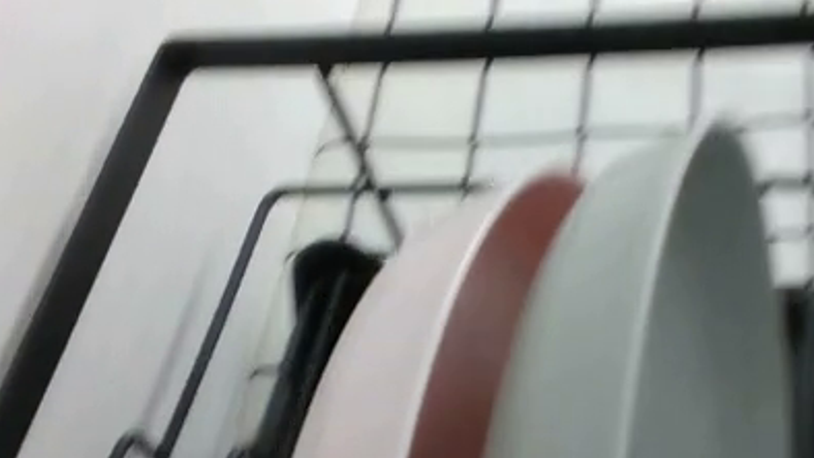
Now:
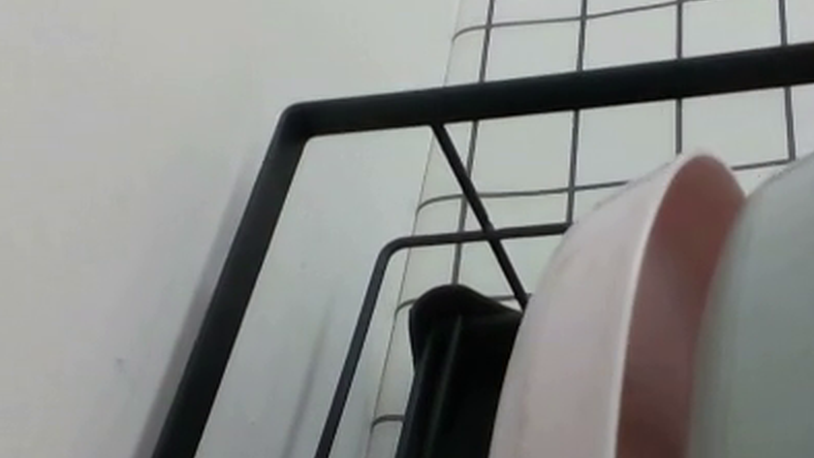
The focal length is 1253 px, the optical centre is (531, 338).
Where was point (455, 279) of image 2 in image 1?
[347, 230]
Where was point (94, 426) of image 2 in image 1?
out of view
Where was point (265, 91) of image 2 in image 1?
[145, 32]
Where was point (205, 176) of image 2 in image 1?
[70, 120]
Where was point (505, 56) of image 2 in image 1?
out of view
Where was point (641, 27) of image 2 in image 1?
out of view
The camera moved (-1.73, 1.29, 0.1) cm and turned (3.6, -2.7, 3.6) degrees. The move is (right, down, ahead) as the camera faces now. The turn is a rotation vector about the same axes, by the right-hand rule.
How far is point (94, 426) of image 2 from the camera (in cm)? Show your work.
In image 1: out of view, so can't triangulate
Estimated depth: about 24.7 cm
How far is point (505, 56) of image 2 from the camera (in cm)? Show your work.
In image 1: out of view, so can't triangulate
Estimated depth: about 50.4 cm
